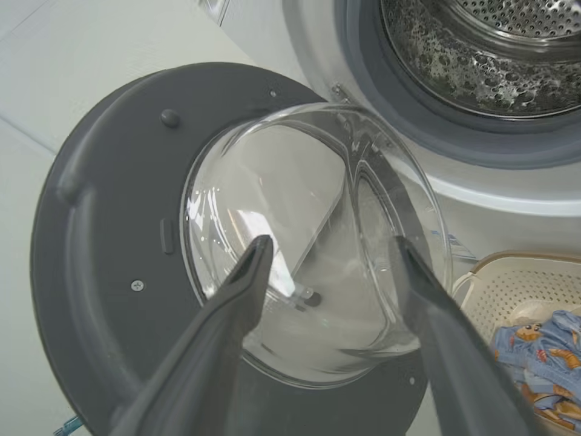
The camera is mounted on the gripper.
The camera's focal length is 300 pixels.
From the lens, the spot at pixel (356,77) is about fourteen inches away.
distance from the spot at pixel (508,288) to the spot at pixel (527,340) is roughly four inches
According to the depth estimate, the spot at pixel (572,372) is thirteen inches from the camera.
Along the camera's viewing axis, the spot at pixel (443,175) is seventeen inches out.
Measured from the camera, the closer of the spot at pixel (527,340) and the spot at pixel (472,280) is the spot at pixel (527,340).
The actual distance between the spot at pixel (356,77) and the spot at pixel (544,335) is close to seventeen inches.
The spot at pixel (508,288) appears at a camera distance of nineteen inches.
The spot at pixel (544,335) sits fifteen inches from the camera.
